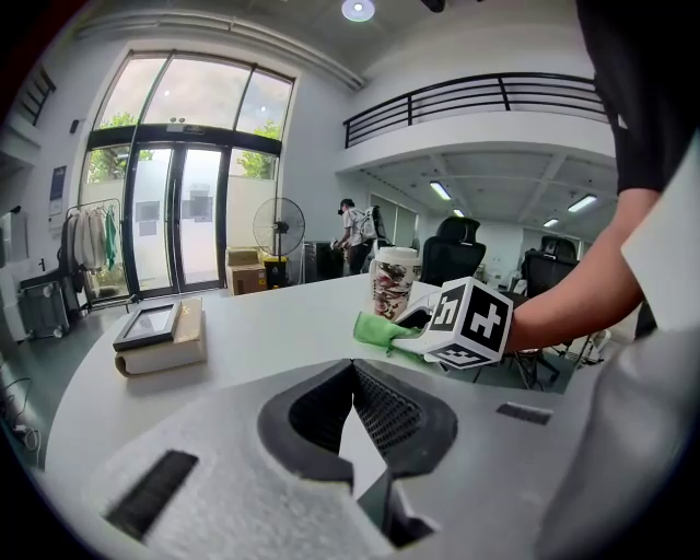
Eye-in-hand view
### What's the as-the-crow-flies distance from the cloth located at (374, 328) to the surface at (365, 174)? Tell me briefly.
About 4.49 meters apart.

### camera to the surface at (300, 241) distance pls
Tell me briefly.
About 2.33 meters.

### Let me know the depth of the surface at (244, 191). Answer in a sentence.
It's about 2.39 meters away.

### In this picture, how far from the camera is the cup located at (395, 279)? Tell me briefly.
Around 0.31 meters.

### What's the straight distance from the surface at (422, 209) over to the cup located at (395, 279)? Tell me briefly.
Estimated: 7.09 meters.

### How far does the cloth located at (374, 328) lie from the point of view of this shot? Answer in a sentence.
The camera is 0.30 meters from the cloth located at (374, 328).

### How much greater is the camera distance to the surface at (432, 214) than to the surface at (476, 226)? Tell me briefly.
Around 4.65 meters, I think.

